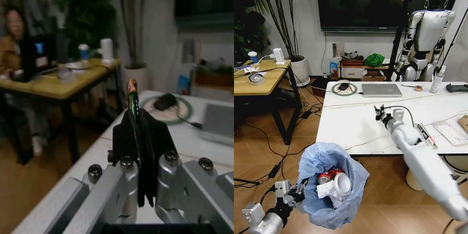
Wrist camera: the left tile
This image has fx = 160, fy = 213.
The point at column 175, row 27 sits deeper in the scene than the point at column 58, row 67, by 0.59 m.
Along the camera's viewing axis, the point at column 193, row 42 is 1.63 m out.
The camera sees the point at column 193, row 40 at a depth of 1.62 m.
The distance between the lens and the point at column 0, row 80 is 1.46 m.
From the viewpoint of this photo, the point at column 189, row 149 is 0.46 m away.
The distance from the camera to the point at column 127, row 50 comes out to 2.62 m.
